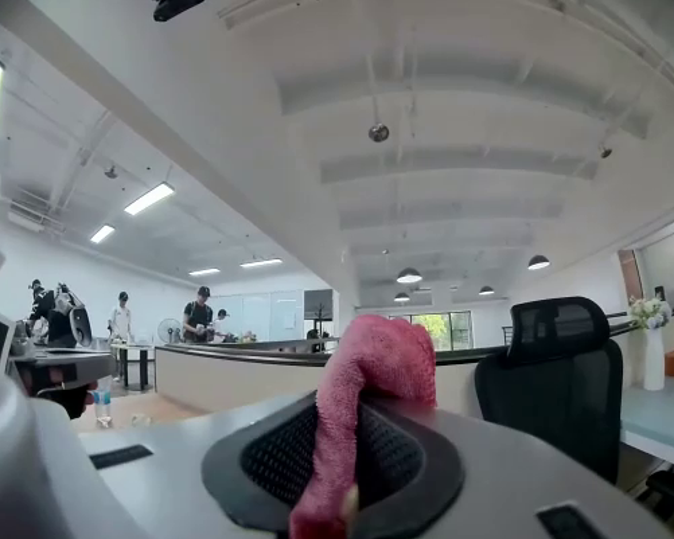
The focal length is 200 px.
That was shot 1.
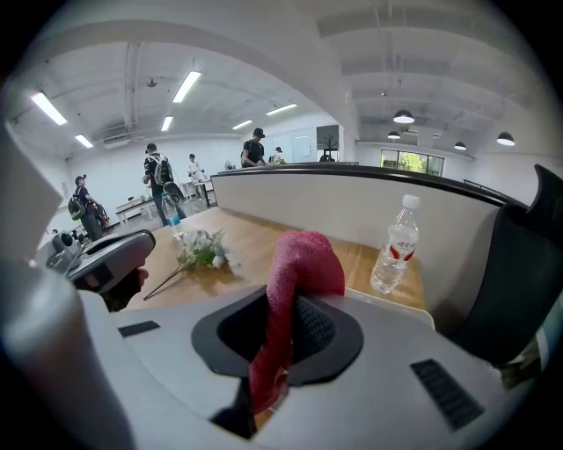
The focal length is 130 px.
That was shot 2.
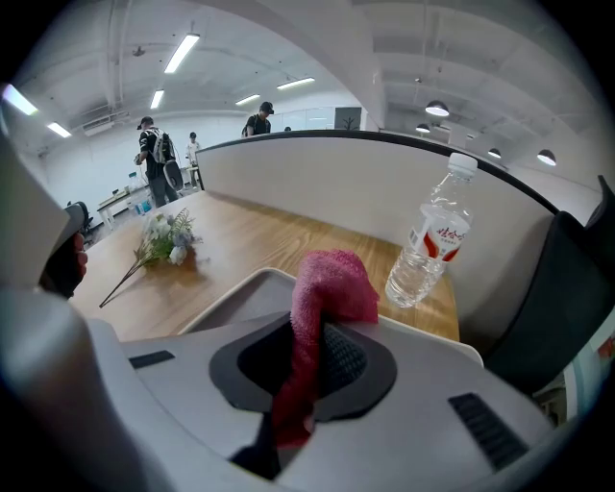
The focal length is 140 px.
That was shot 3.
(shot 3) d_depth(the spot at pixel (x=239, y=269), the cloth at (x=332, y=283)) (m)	0.18
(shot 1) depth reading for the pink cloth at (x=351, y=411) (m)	0.08
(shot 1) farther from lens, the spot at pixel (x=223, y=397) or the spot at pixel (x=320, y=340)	spot at pixel (x=320, y=340)
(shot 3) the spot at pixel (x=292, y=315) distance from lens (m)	0.09
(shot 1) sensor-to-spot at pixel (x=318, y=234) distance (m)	3.37
